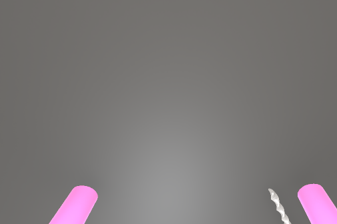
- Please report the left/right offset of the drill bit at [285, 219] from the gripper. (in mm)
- Right 57 mm.
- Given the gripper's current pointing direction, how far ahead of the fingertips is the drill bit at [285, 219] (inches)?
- 0.3 in.
